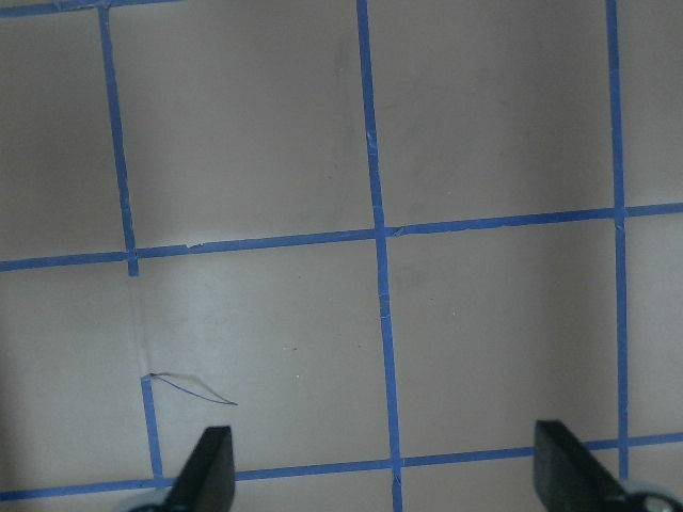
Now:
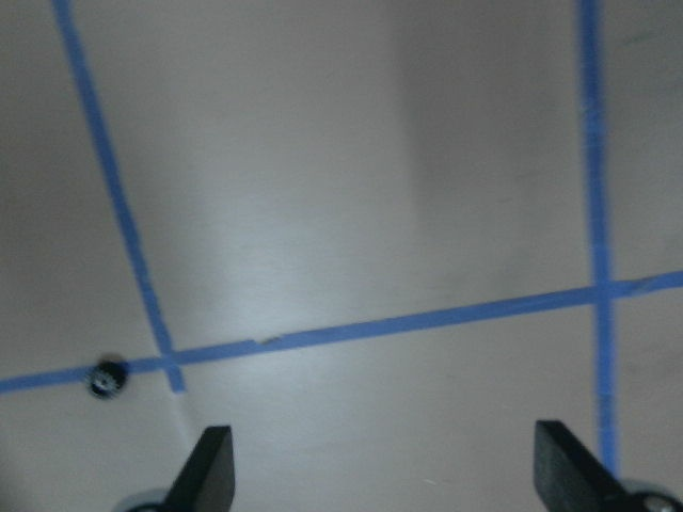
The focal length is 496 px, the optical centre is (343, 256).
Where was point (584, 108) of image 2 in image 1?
[369, 134]
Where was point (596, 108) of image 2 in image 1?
[375, 135]
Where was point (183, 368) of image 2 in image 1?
[139, 261]
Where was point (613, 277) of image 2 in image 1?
[384, 224]
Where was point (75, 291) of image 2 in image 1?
[81, 206]
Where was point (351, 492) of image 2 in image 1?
[233, 353]
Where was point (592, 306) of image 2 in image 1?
[374, 240]
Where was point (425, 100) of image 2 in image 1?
[293, 121]
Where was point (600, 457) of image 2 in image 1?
[381, 335]
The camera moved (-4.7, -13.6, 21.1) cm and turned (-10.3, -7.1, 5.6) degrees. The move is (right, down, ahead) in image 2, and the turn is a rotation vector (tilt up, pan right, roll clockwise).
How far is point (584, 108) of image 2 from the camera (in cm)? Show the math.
Match in image 1: (369, 134)
Lens distortion: small
Without the rotation = (369, 134) rotated by (10.3, 7.1, -5.6) degrees = (417, 26)
Disparity in x = 417 - 584 = -167 px
Pixels from centre = 417 - 343 = 74 px
Depth = (focal length · move right - pixels from centre · move ahead) / disparity = (496 · (-4.7) - 74 · 21.1) / (-167) = (-2331.2 - 1561.4) / (-167) = -3892.6 / (-167) = 23.3 cm
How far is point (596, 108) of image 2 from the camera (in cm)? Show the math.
Match in image 1: (375, 135)
Lens distortion: small
Without the rotation = (375, 135) rotated by (10.3, 7.1, -5.6) degrees = (424, 26)
Disparity in x = 424 - 596 = -172 px
Pixels from centre = 424 - 343 = 81 px
Depth = (focal length · move right - pixels from centre · move ahead) / disparity = (496 · (-4.7) - 81 · 21.1) / (-172) = (-2331.2 - 1709.1) / (-172) = -4040.3 / (-172) = 23.5 cm
